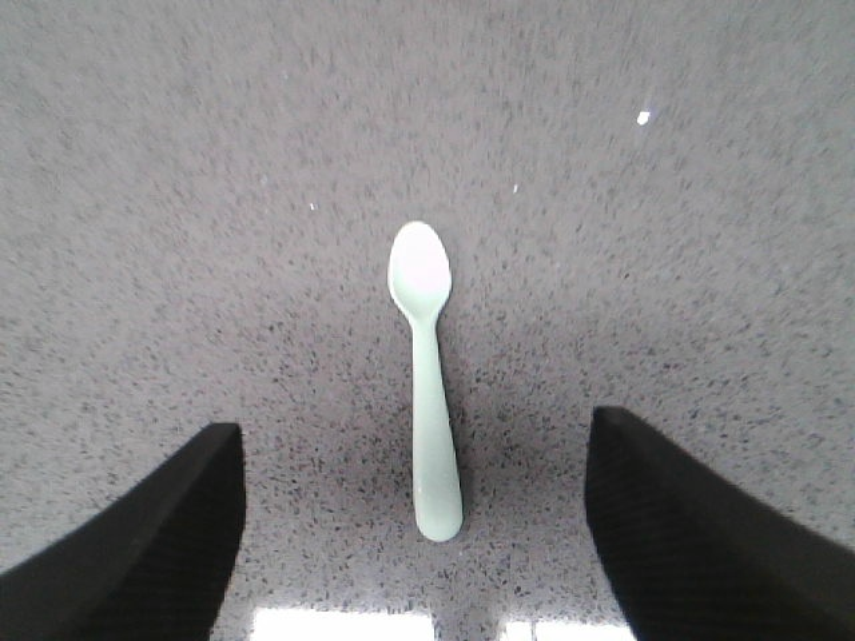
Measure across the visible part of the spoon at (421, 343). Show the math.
Real size ~ 15.9 cm
Edges: (416, 222), (431, 539)
Size in pixels = sqrt((431 - 416)**2 + (539 - 222)**2) = 317 px
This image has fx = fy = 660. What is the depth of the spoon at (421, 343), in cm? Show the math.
Distance = focal length * real size / size in pixels = 660 * 15.9 / 317 = 33.1 cm
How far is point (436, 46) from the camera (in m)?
0.41
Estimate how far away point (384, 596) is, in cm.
30.8
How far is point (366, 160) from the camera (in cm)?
38.6
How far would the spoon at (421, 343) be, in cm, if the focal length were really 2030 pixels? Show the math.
Distance = focal length * real size / size in pixels = 2030 * 15.9 / 317 = 101.8 cm
